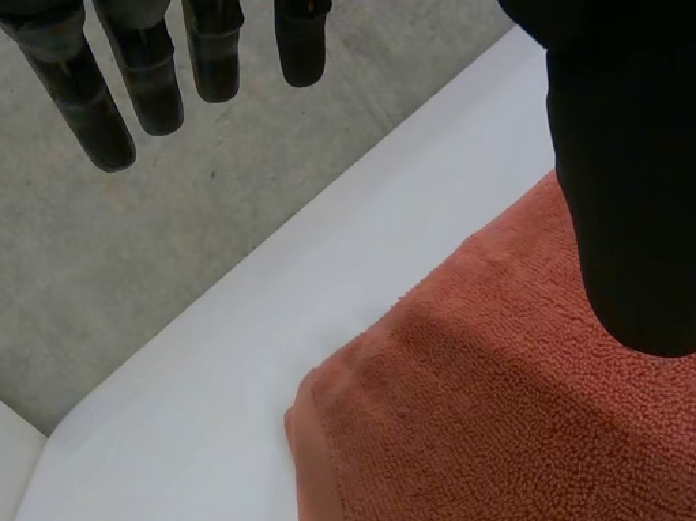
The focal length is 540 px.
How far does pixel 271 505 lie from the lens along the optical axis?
245mm

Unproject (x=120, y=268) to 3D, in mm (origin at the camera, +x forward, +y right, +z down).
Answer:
(614, -267, 10)

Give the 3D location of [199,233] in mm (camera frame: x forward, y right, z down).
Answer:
(636, -179, -33)

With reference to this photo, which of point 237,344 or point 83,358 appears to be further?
point 83,358

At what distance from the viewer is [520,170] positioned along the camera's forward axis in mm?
378

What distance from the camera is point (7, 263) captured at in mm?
574

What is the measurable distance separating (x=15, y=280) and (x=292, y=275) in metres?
0.334

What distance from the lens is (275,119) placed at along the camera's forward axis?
640 millimetres

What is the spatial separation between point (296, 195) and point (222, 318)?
209 mm

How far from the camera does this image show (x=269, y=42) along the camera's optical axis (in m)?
0.621

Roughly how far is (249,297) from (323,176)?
21.6cm

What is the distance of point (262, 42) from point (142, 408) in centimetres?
42.2

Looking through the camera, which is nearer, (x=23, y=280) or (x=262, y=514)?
(x=262, y=514)

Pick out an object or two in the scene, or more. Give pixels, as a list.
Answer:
- towel (537,474)

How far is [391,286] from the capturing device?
356 mm

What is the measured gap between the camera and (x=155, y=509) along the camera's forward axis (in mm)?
304

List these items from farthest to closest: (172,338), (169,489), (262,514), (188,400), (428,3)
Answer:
(428,3)
(172,338)
(188,400)
(169,489)
(262,514)

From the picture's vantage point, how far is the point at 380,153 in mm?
635
